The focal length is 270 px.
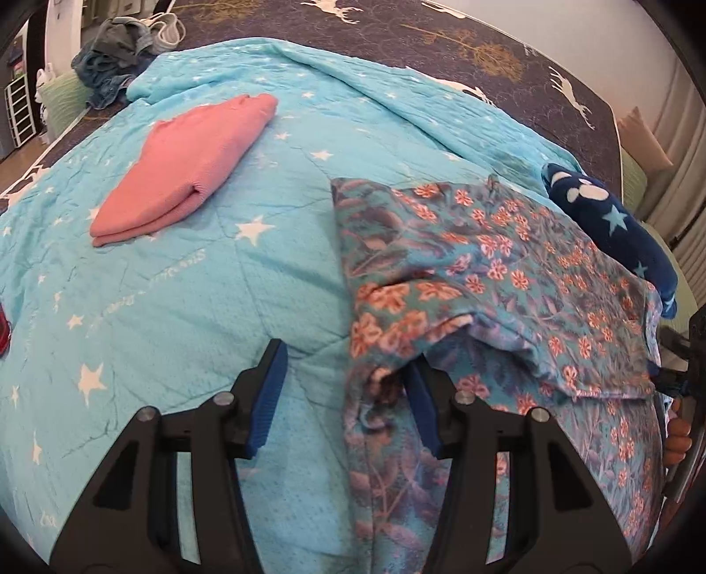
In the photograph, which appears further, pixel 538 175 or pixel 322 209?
pixel 538 175

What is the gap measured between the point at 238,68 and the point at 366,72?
0.31 meters

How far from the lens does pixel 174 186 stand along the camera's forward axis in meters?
0.17

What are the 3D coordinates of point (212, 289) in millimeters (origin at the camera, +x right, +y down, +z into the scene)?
(-70, 5, 133)

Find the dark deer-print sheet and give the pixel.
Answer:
(486, 49)

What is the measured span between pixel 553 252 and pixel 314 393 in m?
0.26

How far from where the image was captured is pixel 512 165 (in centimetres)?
49.2

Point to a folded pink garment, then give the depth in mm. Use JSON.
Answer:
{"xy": [185, 168], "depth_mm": 183}

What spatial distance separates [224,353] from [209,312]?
0.03 metres

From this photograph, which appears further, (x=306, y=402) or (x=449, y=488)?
(x=306, y=402)

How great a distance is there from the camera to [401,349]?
9.2cm

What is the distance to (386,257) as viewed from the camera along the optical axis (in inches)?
5.11

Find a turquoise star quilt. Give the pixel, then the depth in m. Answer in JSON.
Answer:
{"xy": [177, 309], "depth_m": 0.124}

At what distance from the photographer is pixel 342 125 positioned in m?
0.31

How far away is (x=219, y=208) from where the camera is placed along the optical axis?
0.18 meters

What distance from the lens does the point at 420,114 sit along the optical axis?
464 millimetres

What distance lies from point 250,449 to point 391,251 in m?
0.10

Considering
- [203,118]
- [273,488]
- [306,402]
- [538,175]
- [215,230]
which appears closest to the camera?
[273,488]

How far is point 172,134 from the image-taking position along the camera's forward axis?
250 millimetres

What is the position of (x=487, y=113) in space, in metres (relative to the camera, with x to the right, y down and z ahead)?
(0.357, -0.411, 0.506)
